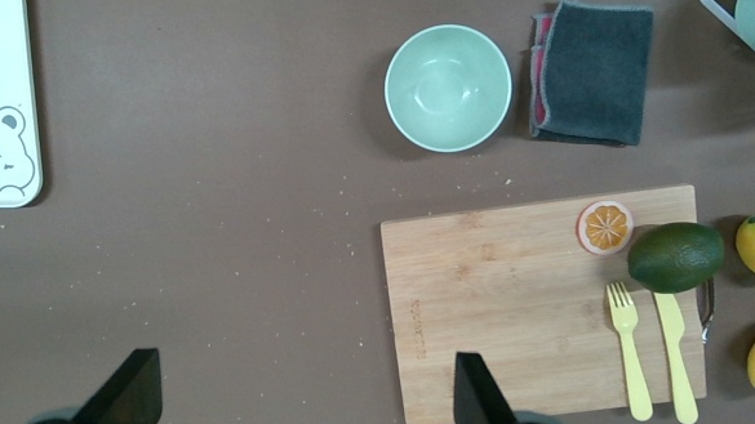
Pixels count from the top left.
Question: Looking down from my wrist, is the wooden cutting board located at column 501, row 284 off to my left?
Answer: Nope

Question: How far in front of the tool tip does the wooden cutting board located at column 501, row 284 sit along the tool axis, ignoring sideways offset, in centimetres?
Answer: 35.9

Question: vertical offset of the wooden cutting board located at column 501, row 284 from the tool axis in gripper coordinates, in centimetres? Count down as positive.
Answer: 9.1

